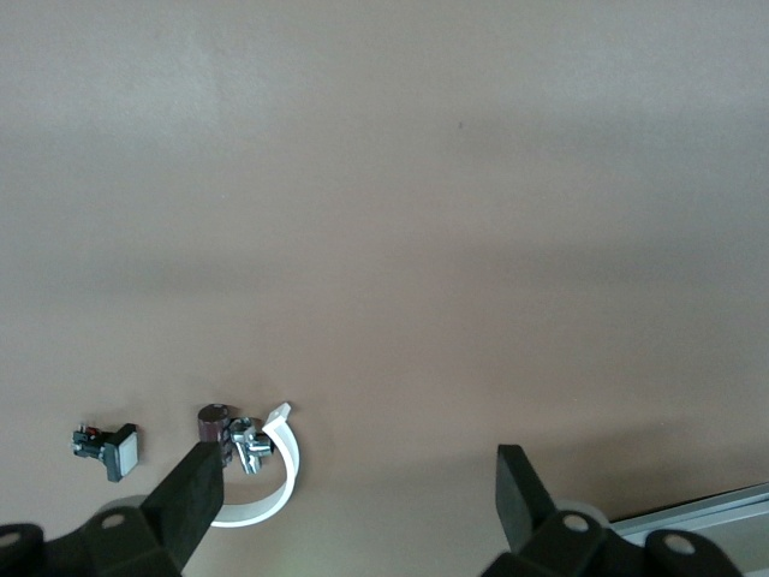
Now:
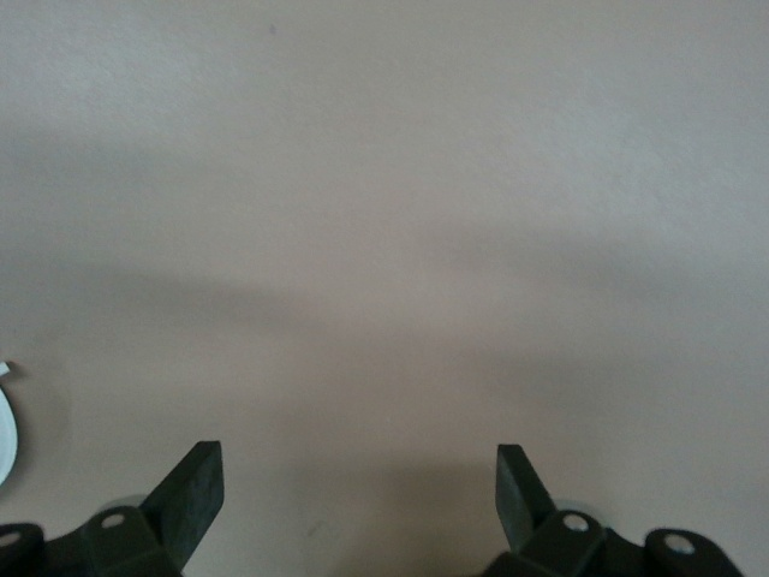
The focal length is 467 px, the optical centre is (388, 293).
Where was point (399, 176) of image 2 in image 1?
[571, 215]
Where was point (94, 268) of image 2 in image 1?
[342, 326]
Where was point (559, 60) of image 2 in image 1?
[701, 96]
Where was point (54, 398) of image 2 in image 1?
[322, 422]
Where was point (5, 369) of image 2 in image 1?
[288, 408]
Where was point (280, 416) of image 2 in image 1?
[490, 410]
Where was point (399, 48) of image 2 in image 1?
[564, 118]
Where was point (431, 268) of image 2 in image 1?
[603, 281]
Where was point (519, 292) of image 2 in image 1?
[678, 286]
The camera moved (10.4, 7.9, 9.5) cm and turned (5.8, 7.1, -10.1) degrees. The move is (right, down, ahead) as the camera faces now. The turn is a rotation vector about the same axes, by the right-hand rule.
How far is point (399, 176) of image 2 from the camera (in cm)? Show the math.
In image 1: (571, 215)
Lens distortion: small
Without the rotation = (571, 215) rotated by (-5.8, -7.1, 10.1) degrees = (512, 292)
Parallax in y = 292 - 176 = 116 px
Pixels from centre = 292 - 293 = -1 px
Depth = (focal length × move down - pixels from centre × move ahead) / parallax = (467 × 7.9 - (-1) × 9.5) / 116 = (3689.3 - (-9.5)) / 116 = 3698.8 / 116 = 31.9 cm
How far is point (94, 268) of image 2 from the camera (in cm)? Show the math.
In image 1: (342, 326)
Lens distortion: small
Without the rotation = (342, 326) rotated by (-5.8, -7.1, 10.1) degrees = (272, 361)
Parallax in x = 272 - 94 = 178 px
Pixels from centre = 272 - 388 = -116 px
Depth = (focal length × move right - pixels from centre × move ahead) / parallax = (467 × 10.4 - (-116) × 9.5) / 178 = (4856.8 - (-1102)) / 178 = 5958.8 / 178 = 33.5 cm
